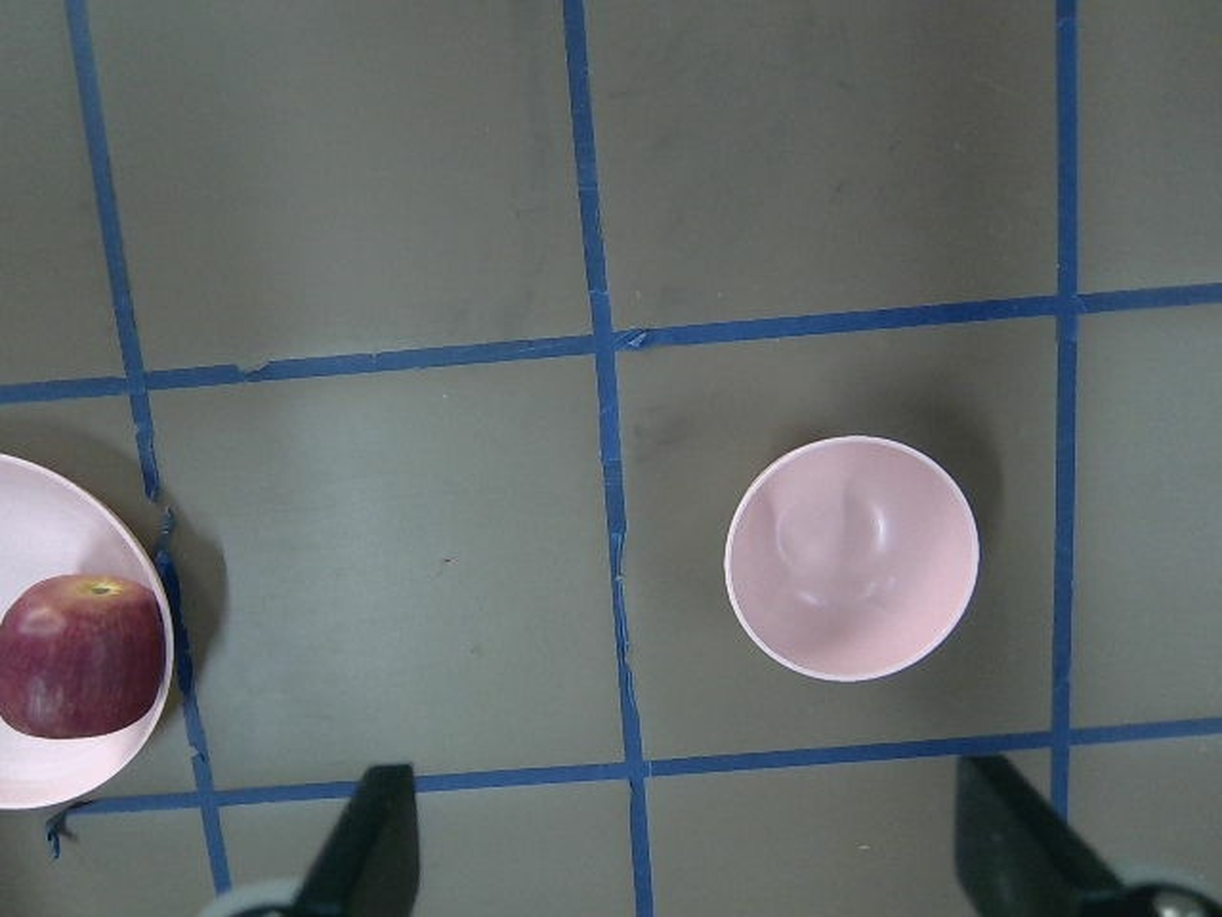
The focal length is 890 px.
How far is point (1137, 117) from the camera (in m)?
0.431
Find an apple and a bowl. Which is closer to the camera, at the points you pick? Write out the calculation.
Apple: at (83, 635), depth ≈ 41.0 cm
Bowl: at (850, 543), depth ≈ 46.6 cm
Comparison: 41.0 < 46.6
Closer to the camera: apple
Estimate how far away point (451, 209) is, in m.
0.442
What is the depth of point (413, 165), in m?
0.438
